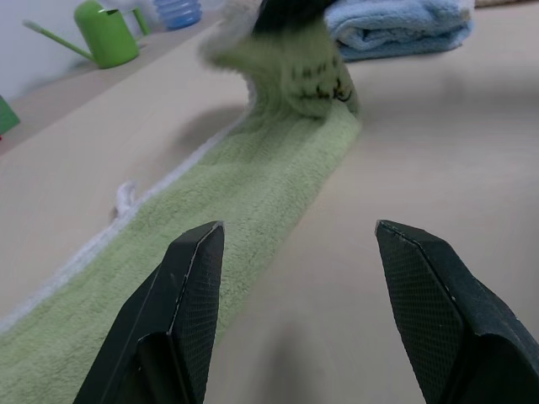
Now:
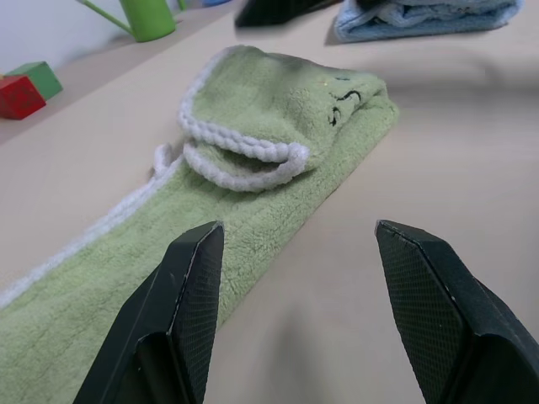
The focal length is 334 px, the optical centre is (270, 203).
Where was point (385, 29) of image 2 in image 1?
[347, 52]
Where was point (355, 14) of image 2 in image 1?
hidden
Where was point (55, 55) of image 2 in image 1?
[11, 86]
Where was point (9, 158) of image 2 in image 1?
out of view
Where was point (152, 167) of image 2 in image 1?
[114, 208]
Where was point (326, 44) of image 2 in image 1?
hidden
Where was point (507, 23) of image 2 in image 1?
[461, 44]
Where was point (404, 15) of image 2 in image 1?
[364, 39]
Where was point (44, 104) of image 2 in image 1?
[1, 139]
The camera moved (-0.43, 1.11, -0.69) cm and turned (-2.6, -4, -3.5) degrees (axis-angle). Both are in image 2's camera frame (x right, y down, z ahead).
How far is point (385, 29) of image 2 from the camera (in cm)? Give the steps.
Same point in image 1: (347, 52)
Lens distortion: small
With the camera's turn undone = (347, 52) rotated by (2.6, 4, 3.5) degrees = (384, 36)
Shift in y = 36 - 29 = 7 px, too small to triangulate
Estimated depth ≈ 32.1 cm
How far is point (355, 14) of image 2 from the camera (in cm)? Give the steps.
Same point in image 1: hidden, so can't triangulate
Estimated depth ≈ 32.1 cm
